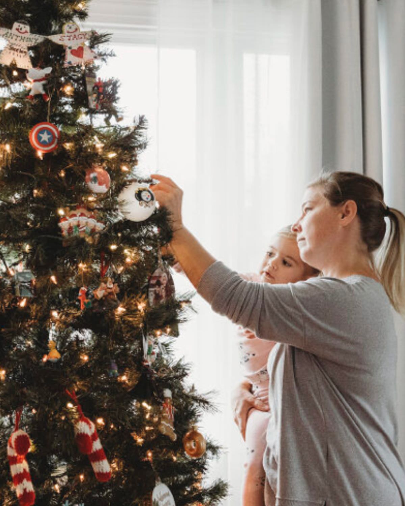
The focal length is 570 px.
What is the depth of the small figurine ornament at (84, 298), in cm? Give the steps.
Edge pixels: (81, 287), (86, 308)
Real span ≈ 4.6 cm
Span in pixels = sqrt((86 - 81)^2 + (308 - 287)^2) = 22 px
Depth = focal length * real span / span in pixels = 570 * 4.6 / 22 = 119.2 cm
